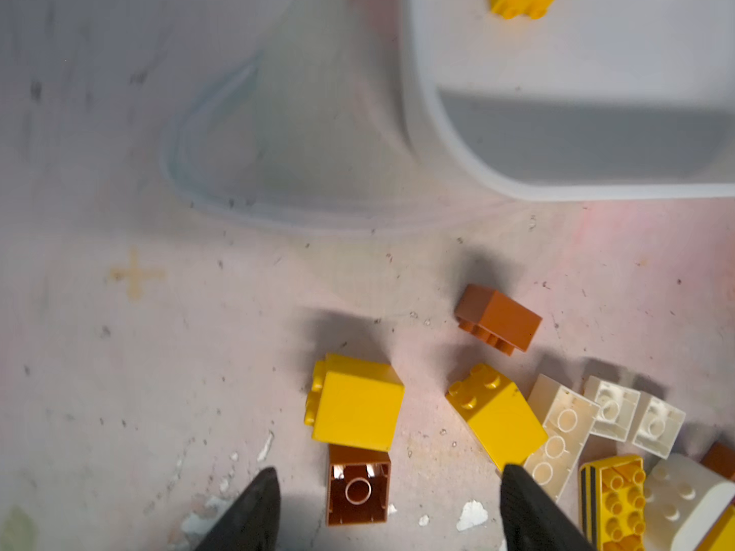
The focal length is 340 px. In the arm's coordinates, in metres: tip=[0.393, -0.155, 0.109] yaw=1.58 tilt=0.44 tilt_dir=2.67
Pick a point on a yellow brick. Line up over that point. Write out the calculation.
Yellow brick: at (356, 394)
Where the gripper would land: (353, 386)
Error right in the image ≈ 0.001 m
Error up in the image ≈ -0.003 m
Image right, in the arm's axes = (cos(yaw), sin(yaw)) = (cos(1.58), sin(1.58)) = (-0.009, 1.000)
Image up, in the arm's axes = (-sin(yaw), cos(yaw)) = (-1.000, -0.009)
Move = error right × image right + error up × image up = 0.001 × (-0.009, 1.000) + (-0.003) × (-1.000, -0.009) = (0.003, 0.001) m
Goal = tip + move = (0.393, -0.155) + (0.003, 0.001) = (0.396, -0.154) m
Distance to move = √(0.003² + 0.001²) = 0.003 m
Lined up already (within 0.02 m)? 0.003 < 0.02, so yes
